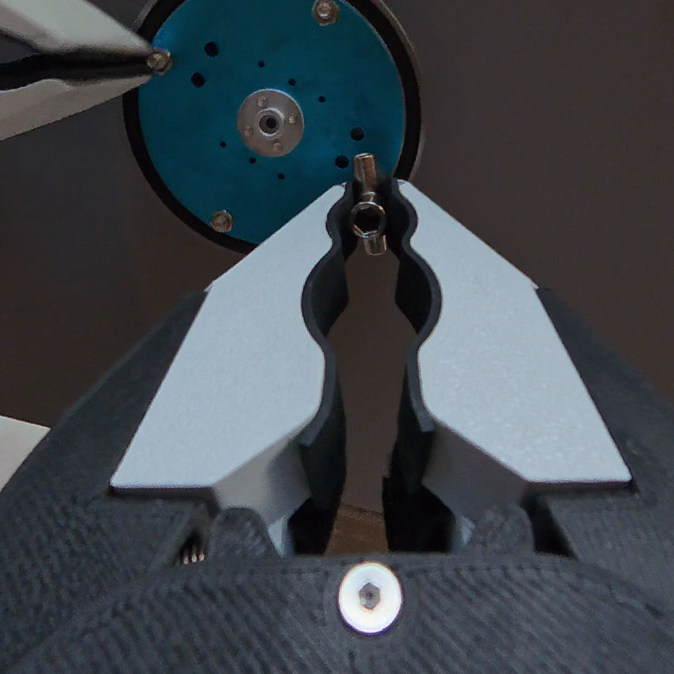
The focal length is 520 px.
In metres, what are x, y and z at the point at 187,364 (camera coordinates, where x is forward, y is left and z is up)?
(0.085, 0.023, -0.003)

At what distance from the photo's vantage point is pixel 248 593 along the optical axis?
0.06 metres

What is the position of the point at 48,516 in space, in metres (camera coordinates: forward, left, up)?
(0.069, 0.033, -0.020)

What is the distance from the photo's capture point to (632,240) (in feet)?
0.61

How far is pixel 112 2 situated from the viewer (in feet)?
0.52

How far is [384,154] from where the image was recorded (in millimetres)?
154

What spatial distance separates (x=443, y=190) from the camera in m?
0.18

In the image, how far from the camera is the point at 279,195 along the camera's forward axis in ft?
0.53

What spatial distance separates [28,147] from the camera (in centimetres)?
18.6

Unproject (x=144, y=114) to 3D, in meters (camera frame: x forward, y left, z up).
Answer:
(0.153, 0.058, 0.069)

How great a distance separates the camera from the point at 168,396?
81 mm

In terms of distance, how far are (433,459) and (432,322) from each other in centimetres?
2.4

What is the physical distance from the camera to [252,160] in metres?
0.16

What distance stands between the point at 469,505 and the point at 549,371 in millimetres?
23
